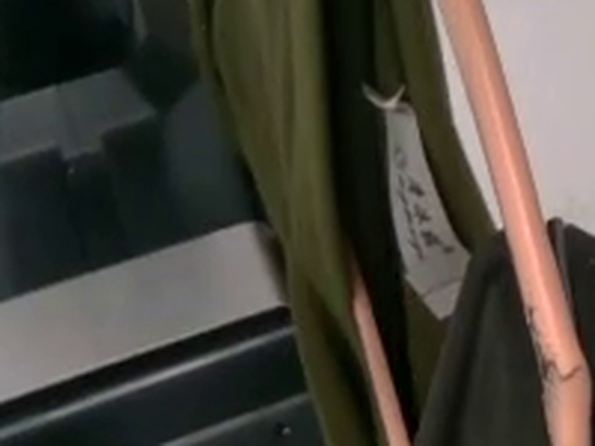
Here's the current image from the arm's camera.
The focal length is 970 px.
1. Where along the depth axis is point (96, 263), counting from the camera?
A. 0.65 meters
B. 0.46 meters
C. 0.22 meters
D. 0.32 meters
B. 0.46 meters
2. Assess if point (542, 120) is at a larger distance from the camera than point (63, 382).
A. No
B. Yes
B. Yes
3. Give the range difference of point (560, 126) relative to point (31, 283).
A. 1.14 meters
B. 2.40 meters
A. 1.14 meters
4. Which is closer: point (560, 167), point (129, 19)?
A. point (560, 167)
B. point (129, 19)
B. point (129, 19)
